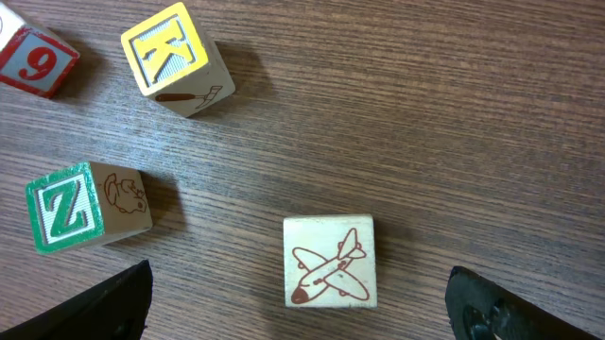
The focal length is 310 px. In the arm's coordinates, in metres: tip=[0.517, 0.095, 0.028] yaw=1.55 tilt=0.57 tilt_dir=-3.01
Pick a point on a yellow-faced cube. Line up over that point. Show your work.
Yellow-faced cube: pixel (175, 60)
Spot straight below the gripper: (300, 277)
Offset right in the picture ≈ -0.049 m
Offset up in the picture ≈ 0.077 m
Picture right, in the arm's axes = (cos(yaw), sin(yaw)) = (cos(1.55), sin(1.55)) = (0.021, 1.000)
Picture up, in the arm's axes = (-sin(yaw), cos(yaw)) = (-1.000, 0.021)
Move = offset right × picture right + offset up × picture up = -0.049 × (0.021, 1.000) + 0.077 × (-1.000, 0.021) = (-0.078, -0.047) m
New position = tip + move = (0.517, 0.095) + (-0.078, -0.047) = (0.439, 0.048) m
Length of the move = √((-0.078)² + (-0.047)²) = 0.091 m
Already lined up (within 0.02 m)? 0.091 ≥ 0.02, so no
